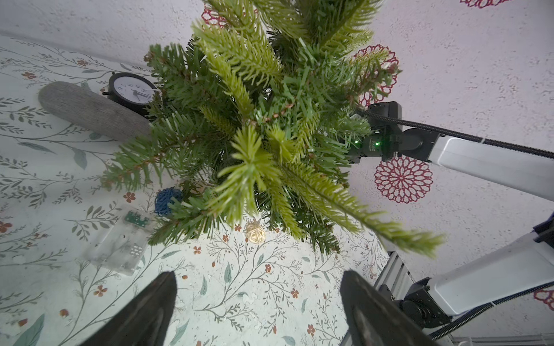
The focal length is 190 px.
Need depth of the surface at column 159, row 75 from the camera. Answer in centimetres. 13.9 cm
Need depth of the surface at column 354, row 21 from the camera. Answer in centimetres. 11.9 cm
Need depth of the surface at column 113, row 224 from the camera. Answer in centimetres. 28.2 cm
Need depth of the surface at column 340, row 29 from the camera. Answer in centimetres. 12.3 cm
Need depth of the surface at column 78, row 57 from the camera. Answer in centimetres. 39.0 cm
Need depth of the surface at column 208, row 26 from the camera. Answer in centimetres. 9.2 cm
